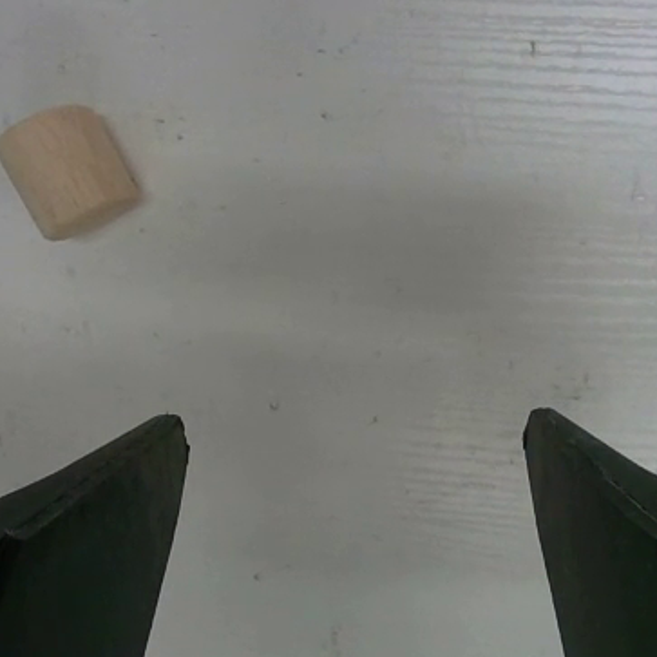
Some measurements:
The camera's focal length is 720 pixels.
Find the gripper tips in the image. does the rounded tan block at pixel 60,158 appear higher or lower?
higher
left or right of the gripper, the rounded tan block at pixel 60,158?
left
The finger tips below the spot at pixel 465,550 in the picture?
no
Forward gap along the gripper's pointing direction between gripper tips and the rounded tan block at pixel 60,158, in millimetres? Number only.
79
